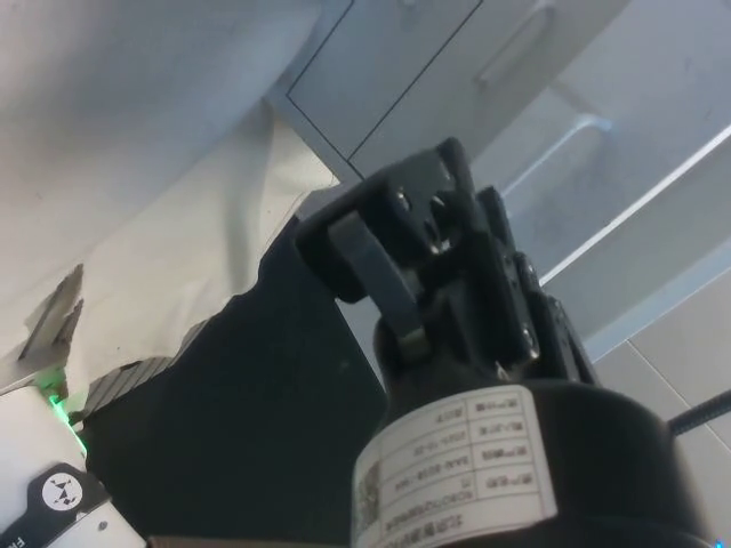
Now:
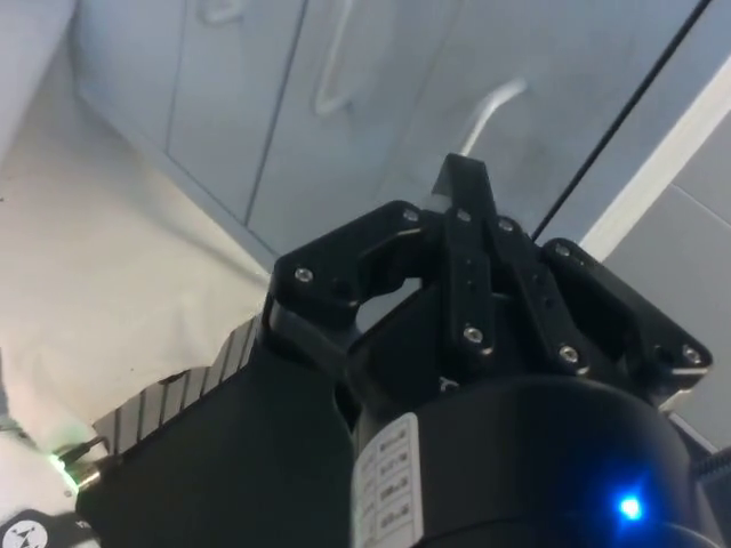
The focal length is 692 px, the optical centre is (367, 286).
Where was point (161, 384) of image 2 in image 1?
[120, 369]
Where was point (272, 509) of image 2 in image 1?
[195, 505]
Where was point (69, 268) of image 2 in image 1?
[157, 240]
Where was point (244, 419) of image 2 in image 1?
[169, 417]
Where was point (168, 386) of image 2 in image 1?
[122, 372]
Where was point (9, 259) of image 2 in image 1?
[138, 222]
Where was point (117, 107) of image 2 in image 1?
[299, 116]
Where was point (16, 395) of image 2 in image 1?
[74, 350]
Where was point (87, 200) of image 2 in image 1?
[207, 183]
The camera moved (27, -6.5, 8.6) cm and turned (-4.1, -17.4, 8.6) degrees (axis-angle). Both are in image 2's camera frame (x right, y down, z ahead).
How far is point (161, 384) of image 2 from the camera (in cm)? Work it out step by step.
Match in image 1: (120, 369)
Lens distortion: small
Without the rotation = (120, 369) rotated by (4.1, 17.4, -8.6) degrees = (351, 334)
Parallax in x = 351 − 161 = 190 px
Pixels from centre = 351 − 367 = -16 px
Depth = (focal length × move right − pixels from centre × move ahead) ÷ parallax = (692 × 27 − (-16) × 8.6) ÷ 190 = (18684 − (-137.6)) ÷ 190 = 18821.6 ÷ 190 = 99.1 cm
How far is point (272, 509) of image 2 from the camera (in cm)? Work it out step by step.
Match in image 1: (195, 505)
Lens distortion: small
Without the rotation = (195, 505) rotated by (4.1, 17.4, -8.6) degrees = (439, 454)
Parallax in x = 439 − 272 = 167 px
Pixels from centre = 439 − 367 = 72 px
Depth = (focal length × move right − pixels from centre × move ahead) ÷ parallax = (692 × 27 − 72 × 8.6) ÷ 167 = (18684 − 619.2) ÷ 167 = 18064.8 ÷ 167 = 108.2 cm
